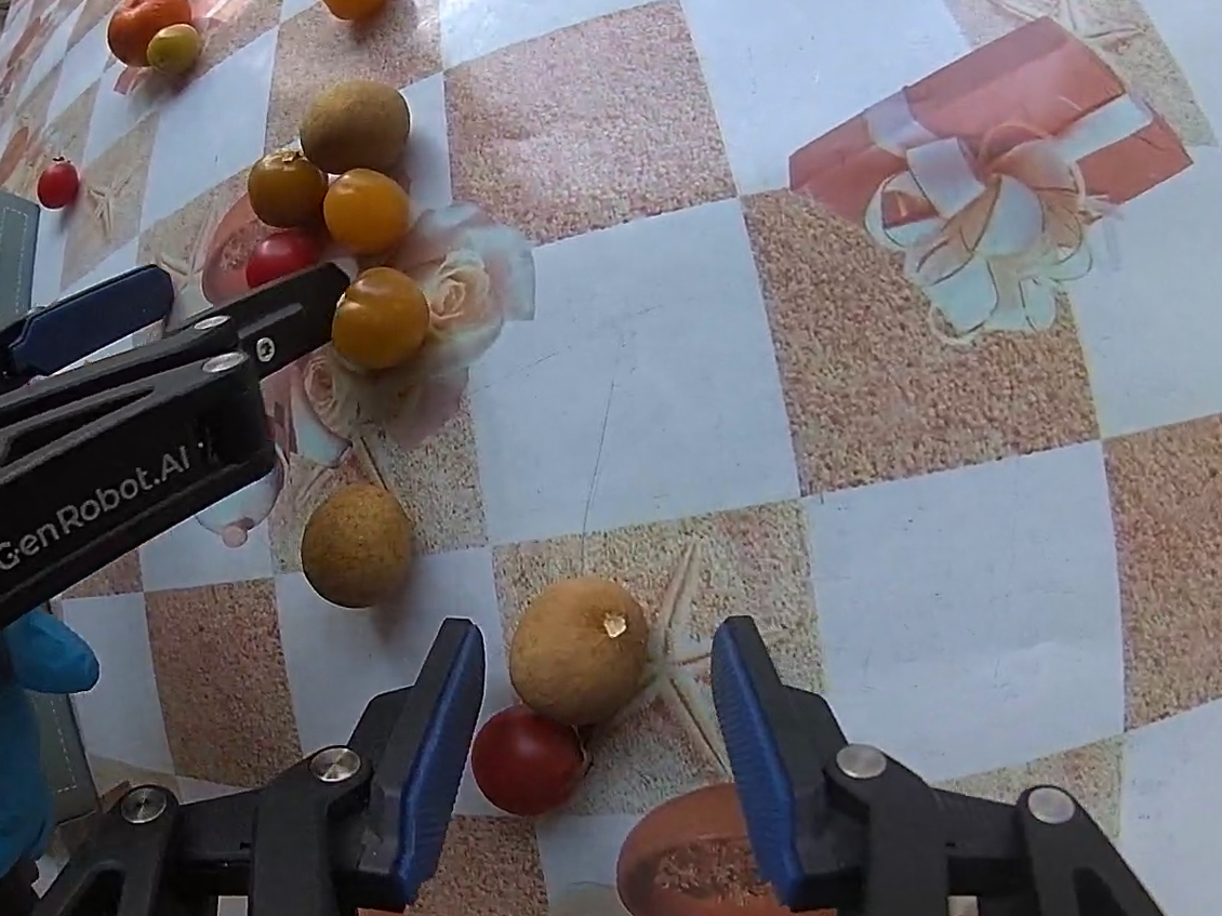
With the origin at the tan round fruit at pixel (578, 656) and x increasing to the right in the image, is the orange at pixel (368, 212)'s x coordinate negative or positive?
Negative

If this image were mirrored left-to-right, would the red cherry tomato at pixel (289, 251) then be to the left or right of the tan round fruit at pixel (578, 656)?
Right

Hit the orange at pixel (368, 212) sideways toward the farthest side edge of the frame. Which way is that, right or left?
Right

